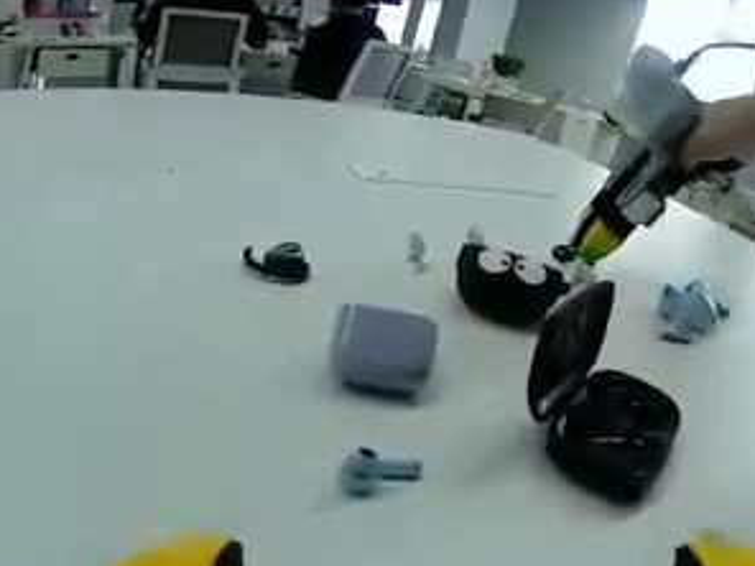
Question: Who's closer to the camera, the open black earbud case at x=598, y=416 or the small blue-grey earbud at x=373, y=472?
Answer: The small blue-grey earbud

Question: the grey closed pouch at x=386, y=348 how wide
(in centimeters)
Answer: 4.7 centimeters

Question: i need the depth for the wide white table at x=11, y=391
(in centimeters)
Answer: 16.8 centimeters

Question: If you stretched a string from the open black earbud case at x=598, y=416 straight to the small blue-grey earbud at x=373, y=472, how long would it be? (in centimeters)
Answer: 10.8 centimeters

